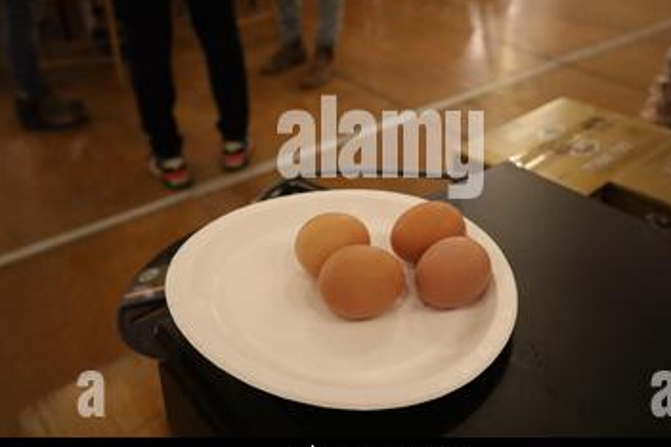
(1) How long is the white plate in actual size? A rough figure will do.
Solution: Best guess, 251 millimetres.
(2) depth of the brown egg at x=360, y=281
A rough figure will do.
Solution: About 647 millimetres.
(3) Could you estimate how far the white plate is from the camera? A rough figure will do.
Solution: 654 millimetres from the camera.
